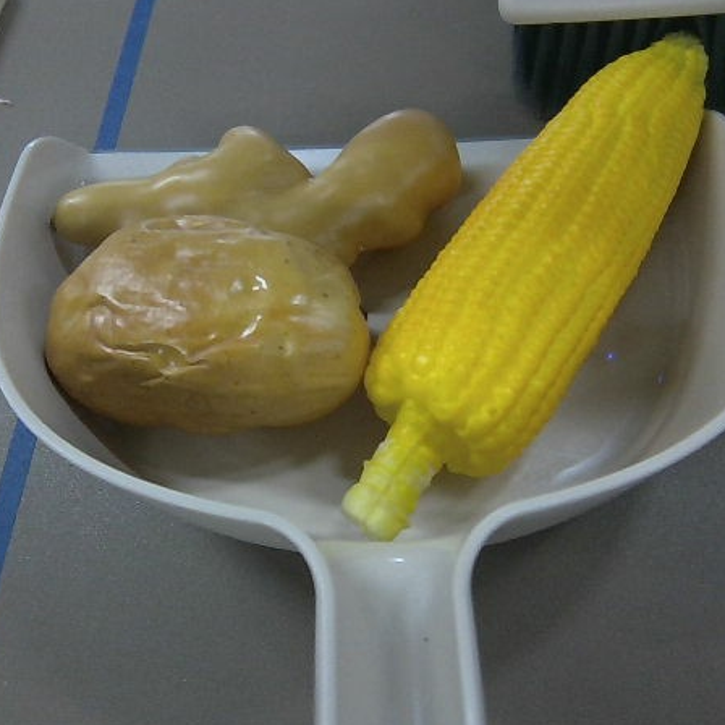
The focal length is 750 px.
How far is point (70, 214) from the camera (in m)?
0.235
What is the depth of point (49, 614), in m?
0.248
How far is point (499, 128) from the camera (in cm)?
30.3
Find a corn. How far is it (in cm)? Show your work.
Location: (479, 355)
Edge pixels: (456, 234), (598, 334)
Size in the image = sqrt((598 - 456)^2 + (334 - 234)^2) = 174 px
Real size ≈ 4.6 cm
Distance from the camera = focal length * real size / size in the image = 750 * 4.6 / 174 = 19.8 cm
